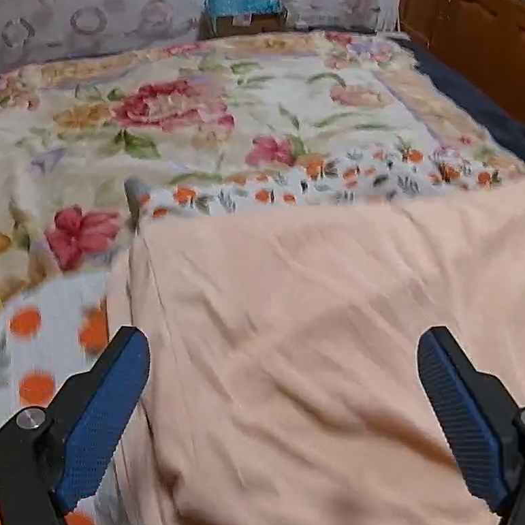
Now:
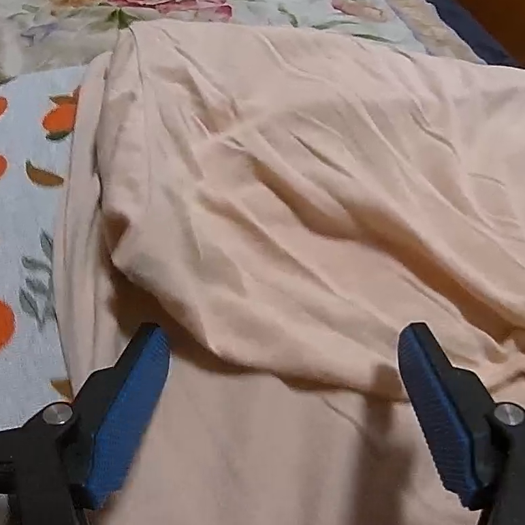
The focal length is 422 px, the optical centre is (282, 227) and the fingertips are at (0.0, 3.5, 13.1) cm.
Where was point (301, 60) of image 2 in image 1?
[306, 253]
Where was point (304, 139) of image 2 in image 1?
[317, 348]
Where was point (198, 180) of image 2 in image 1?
[229, 404]
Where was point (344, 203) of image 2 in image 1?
[358, 412]
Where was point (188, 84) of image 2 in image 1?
[207, 308]
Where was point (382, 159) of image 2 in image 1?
[388, 351]
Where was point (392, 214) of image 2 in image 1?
[400, 417]
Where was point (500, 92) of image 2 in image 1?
[499, 230]
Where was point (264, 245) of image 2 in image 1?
[293, 456]
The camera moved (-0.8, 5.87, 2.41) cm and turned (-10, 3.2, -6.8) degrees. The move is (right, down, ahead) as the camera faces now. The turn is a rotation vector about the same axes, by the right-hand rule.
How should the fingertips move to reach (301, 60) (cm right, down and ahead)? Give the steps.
In image 1: (306, 253)
Lens distortion: too large to triangulate
Estimated depth ≈ 19.9 cm
Right of the camera ≈ 0.9 cm
Down from the camera ≈ -8.3 cm
Offset = (right, down, depth) − fingertips = (0.9, -8.3, 19.9) − (0.0, 3.5, 13.1) = (0.9, -11.8, 6.8) cm
Would the fingertips close on that exact spot? no
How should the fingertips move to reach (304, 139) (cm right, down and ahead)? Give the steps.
In image 1: (317, 348)
Lens distortion: small
Without the rotation = (317, 348) rotated by (10, -3.2, 6.8) degrees = (283, 273)
Disparity in y = 273 − 139 = 134 px
Pixels from centre = 273 − 227 = 46 px
Depth = (focal length × move down − pixels from centre × move ahead) ÷ disparity = (422 × 5.87 − 46 × 2.41) ÷ 134 = (2477.14 − 110.86) ÷ 134 = 2366.28 ÷ 134 = 17.7 cm
Right of the camera = (x − centre x) × depth ÷ focal length = (304 − 282) × 17.7 ÷ 422 = 0.9 cm
Down from the camera = (y − centre y) × depth ÷ focal length = (139 − 227) × 17.7 ÷ 422 = -3.7 cm
Offset = (right, down, depth) − fingertips = (0.9, -3.7, 17.7) − (0.0, 3.5, 13.1) = (0.9, -7.2, 4.6) cm
Would the fingertips close on that exact spot? no
